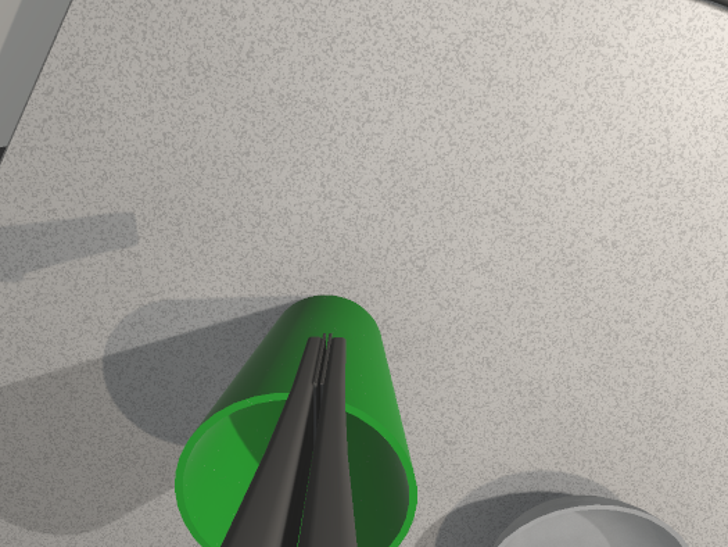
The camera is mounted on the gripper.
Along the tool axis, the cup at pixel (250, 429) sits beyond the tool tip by 101 mm.
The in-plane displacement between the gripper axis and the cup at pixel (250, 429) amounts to 50 mm left and 105 mm down.
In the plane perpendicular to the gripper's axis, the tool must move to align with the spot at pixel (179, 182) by 92 mm left and 3 mm up.
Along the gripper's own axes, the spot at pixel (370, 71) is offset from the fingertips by 8 mm right, 59 mm up and 156 mm forward.
